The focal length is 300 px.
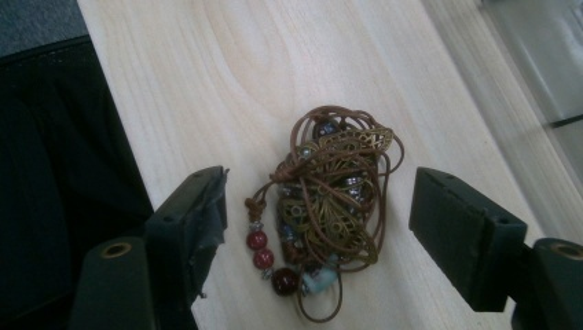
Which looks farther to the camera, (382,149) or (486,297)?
(382,149)

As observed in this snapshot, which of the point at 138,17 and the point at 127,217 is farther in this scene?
the point at 127,217

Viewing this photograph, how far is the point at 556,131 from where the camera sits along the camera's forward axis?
4.85 inches

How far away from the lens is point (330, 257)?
0.11 m

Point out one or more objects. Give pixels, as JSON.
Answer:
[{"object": "necklace", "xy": [330, 206]}]

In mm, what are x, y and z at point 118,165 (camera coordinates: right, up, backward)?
(-124, -1, -215)

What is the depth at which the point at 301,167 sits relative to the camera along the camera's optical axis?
0.10m

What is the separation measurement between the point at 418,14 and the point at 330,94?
0.05 m

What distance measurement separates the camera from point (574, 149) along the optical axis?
0.12 metres

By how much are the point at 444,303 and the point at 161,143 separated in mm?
127

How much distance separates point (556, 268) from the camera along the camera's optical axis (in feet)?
0.18

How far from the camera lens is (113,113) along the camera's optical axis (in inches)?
8.80

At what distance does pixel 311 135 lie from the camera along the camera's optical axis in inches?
4.75

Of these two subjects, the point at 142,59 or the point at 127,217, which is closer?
the point at 142,59

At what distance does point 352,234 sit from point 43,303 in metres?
0.21

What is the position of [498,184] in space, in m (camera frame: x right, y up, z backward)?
(0.084, -0.008, -0.120)

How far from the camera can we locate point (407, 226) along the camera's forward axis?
11.7cm
